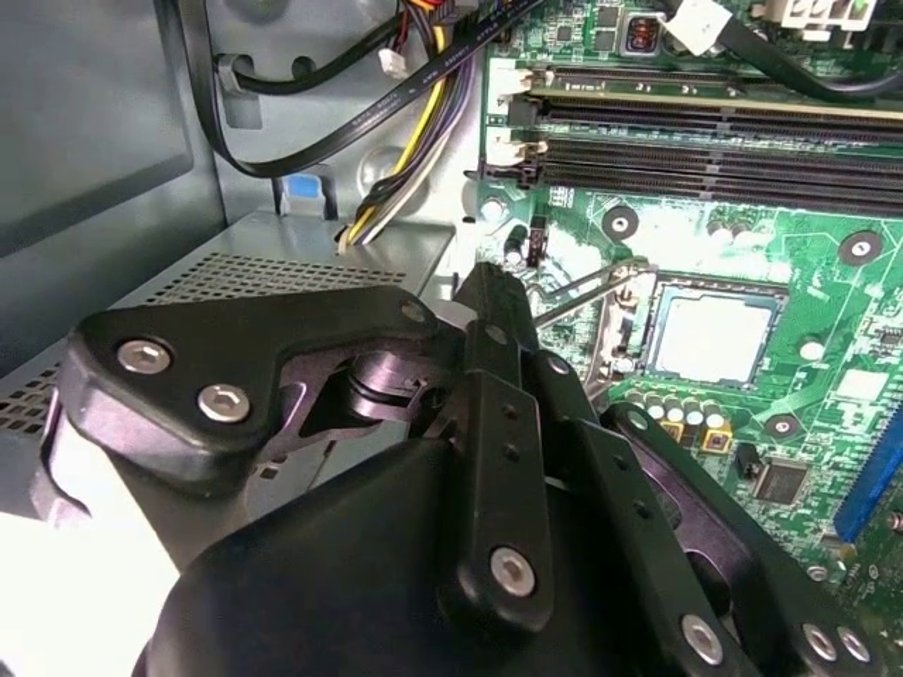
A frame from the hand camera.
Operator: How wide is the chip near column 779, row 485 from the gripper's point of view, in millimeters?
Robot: 18 millimeters.
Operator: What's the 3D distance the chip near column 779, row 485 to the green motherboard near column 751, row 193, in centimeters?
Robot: 12.9 centimeters.
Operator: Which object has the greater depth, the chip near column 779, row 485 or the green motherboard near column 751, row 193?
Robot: The chip.
